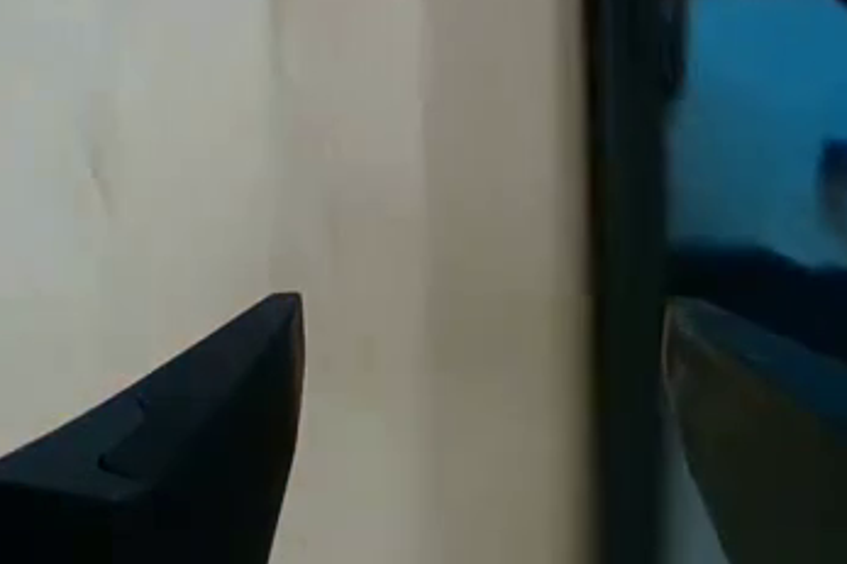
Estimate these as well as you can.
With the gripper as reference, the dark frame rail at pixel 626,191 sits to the right.
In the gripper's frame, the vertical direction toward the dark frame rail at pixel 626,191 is down.
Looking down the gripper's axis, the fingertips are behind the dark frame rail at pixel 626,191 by 13.4 centimeters.
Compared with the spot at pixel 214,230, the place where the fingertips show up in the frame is lower.
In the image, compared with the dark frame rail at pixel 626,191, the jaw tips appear lower.
